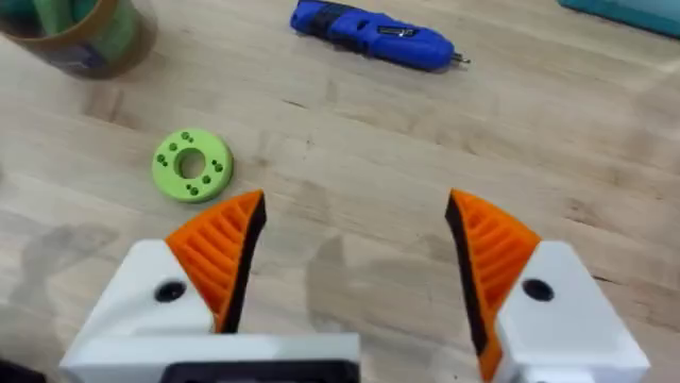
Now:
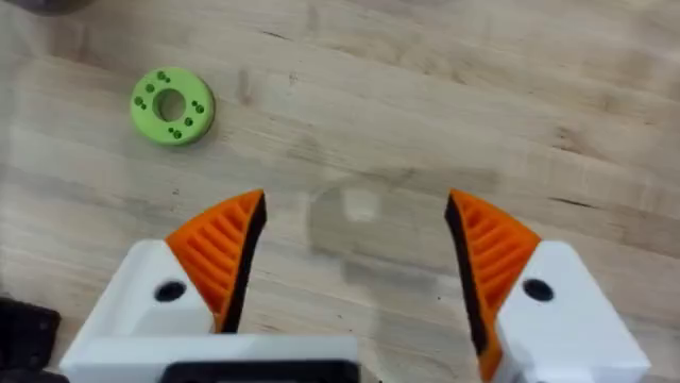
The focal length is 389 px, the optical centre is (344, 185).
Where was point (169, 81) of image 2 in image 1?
[192, 141]
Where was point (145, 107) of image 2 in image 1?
[166, 165]
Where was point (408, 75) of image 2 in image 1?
[421, 144]
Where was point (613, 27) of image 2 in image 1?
[614, 107]
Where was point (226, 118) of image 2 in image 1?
[243, 178]
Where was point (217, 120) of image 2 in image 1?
[234, 180]
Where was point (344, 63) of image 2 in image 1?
[360, 131]
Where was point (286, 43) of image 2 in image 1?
[305, 111]
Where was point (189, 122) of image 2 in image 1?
[207, 180]
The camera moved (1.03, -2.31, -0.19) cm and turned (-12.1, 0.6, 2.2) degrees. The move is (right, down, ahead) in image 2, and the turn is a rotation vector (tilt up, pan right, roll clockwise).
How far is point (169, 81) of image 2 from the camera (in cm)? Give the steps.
Match in image 1: (192, 141)
Lens distortion: small
Corrected for the turn = (192, 141) rotated by (12.1, -0.6, -2.2) degrees = (177, 60)
Disparity in y = 60 − 81 = -21 px
Pixels from centre = 60 − 185 = -125 px
Depth = (focal length × move down − pixels from centre × move ahead) ÷ disparity = (389 × (-2.31) − (-125) × (-0.19)) ÷ (-21) = (-898.59 − 23.75) ÷ (-21) = -922.34 ÷ (-21) = 43.9 cm
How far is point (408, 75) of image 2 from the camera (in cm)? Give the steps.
Match in image 1: (421, 144)
Lens distortion: small
Corrected for the turn = (421, 144) rotated by (12.1, -0.6, -2.2) degrees = (417, 55)
Disparity in y = 55 − 75 = -20 px
Pixels from centre = 55 − 185 = -130 px
Depth = (focal length × move down − pixels from centre × move ahead) ÷ disparity = (389 × (-2.31) − (-130) × (-0.19)) ÷ (-20) = (-898.59 − 24.7) ÷ (-20) = -923.29 ÷ (-20) = 46.2 cm
